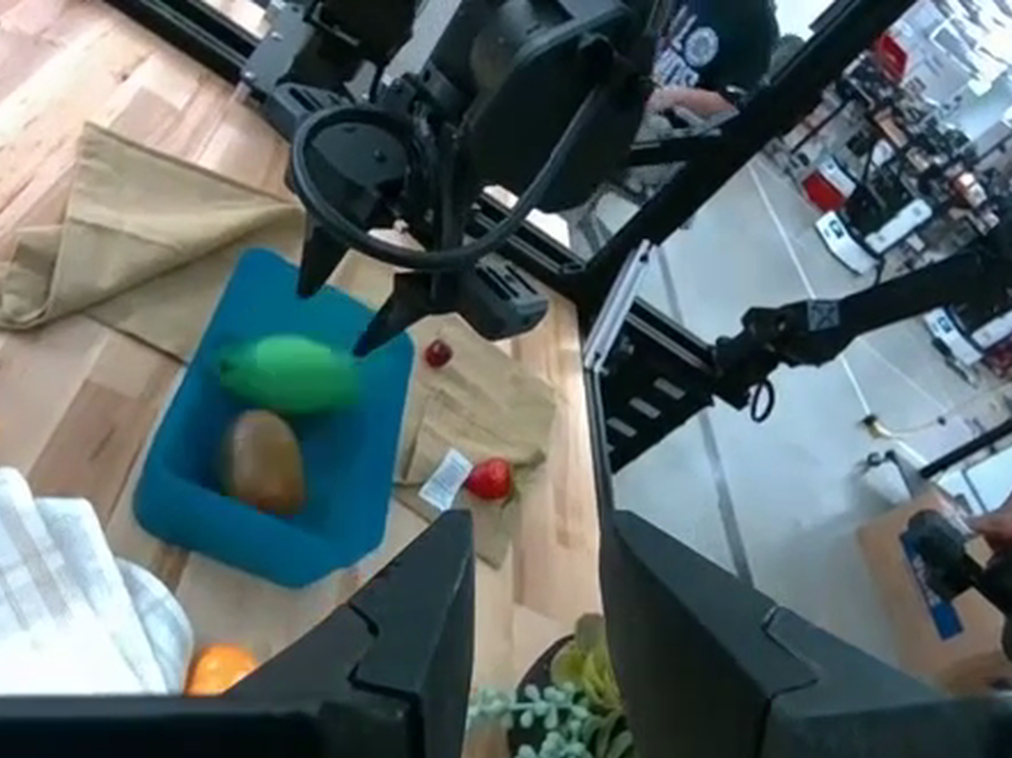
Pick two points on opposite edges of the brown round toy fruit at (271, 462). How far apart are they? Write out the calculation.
Actual span ~ 4.3 cm
Edges: (221, 462), (301, 462)
Span in pixels = 301 - 221 = 80 px
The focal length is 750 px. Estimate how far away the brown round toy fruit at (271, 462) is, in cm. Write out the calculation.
Depth = focal length * actual span / span in pixels = 750 * 4.3 / 80 = 40.3 cm
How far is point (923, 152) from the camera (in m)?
4.338
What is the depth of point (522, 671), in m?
0.493
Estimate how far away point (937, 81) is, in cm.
417.4
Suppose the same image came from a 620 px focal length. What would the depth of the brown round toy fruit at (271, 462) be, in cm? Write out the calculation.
Depth = focal length * actual span / span in pixels = 620 * 4.3 / 80 = 33.3 cm
